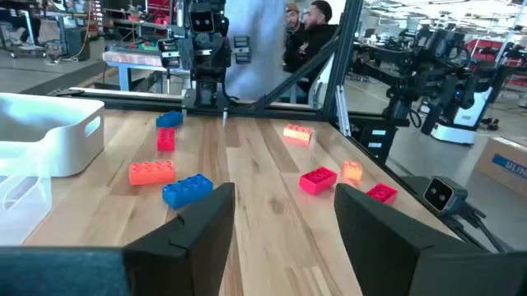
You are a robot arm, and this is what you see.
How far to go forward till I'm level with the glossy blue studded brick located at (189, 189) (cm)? Approximately 23 cm.
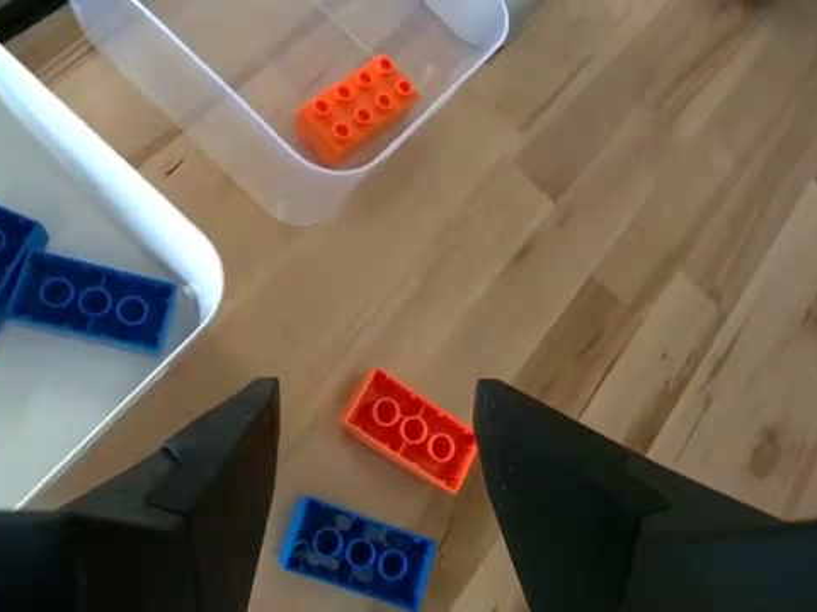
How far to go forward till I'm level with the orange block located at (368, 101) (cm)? Approximately 22 cm.
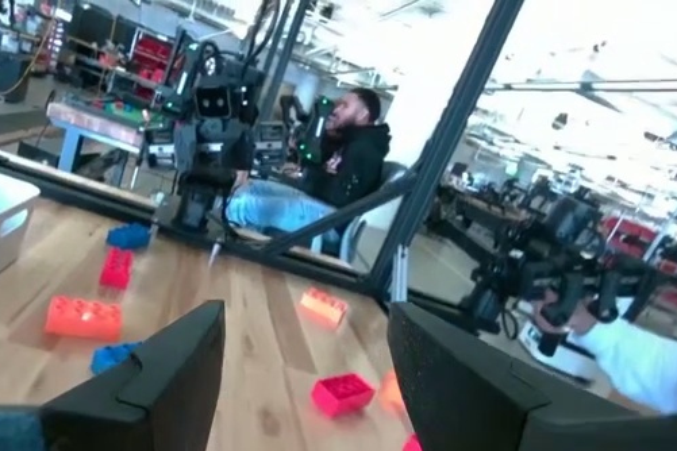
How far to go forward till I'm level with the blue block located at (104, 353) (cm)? Approximately 22 cm.
